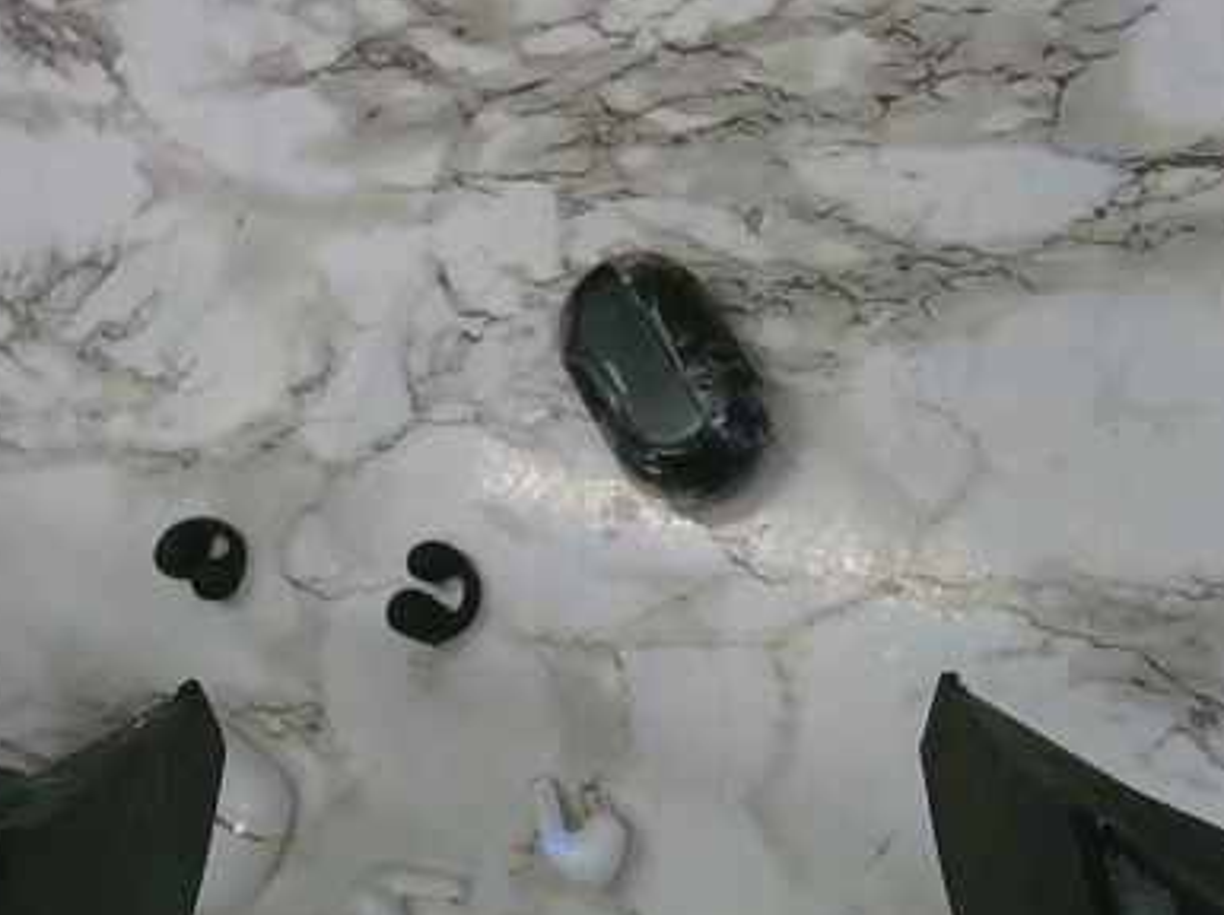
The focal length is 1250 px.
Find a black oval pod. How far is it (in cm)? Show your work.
Position in the image: (669, 382)
Endpoints: (596, 422), (733, 335)
Size in the image = sqrt((733 - 596)^2 + (422 - 335)^2) = 162 px
True size: about 3.8 cm
Distance from the camera = focal length * true size / size in the image = 1250 * 3.8 / 162 = 29.3 cm
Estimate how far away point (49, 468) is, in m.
0.41
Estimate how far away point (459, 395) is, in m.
0.34
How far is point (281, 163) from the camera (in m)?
0.39
